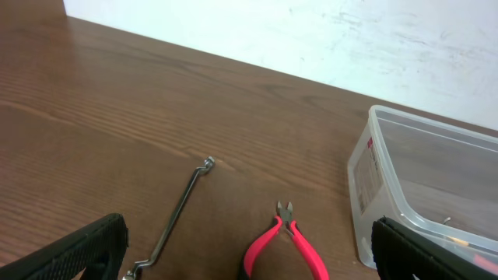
the metal wrench offset from gripper (L/R) - 61 millimeters left
forward TCP travel left to the metal wrench - 194 millimeters
